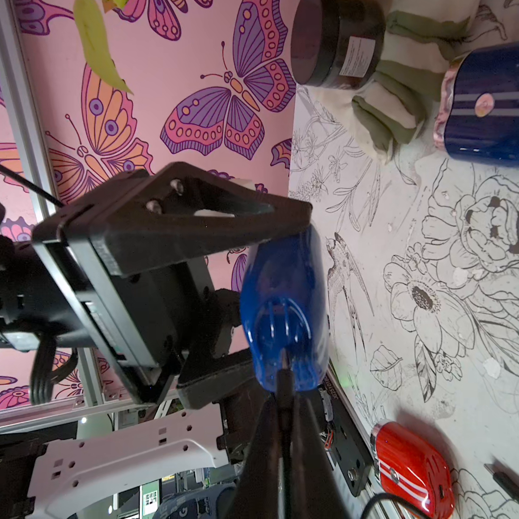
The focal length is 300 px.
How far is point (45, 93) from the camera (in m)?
0.447
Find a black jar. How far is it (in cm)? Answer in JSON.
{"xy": [338, 27], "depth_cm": 24.2}
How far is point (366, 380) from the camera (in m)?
0.339
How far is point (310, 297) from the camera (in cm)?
11.0
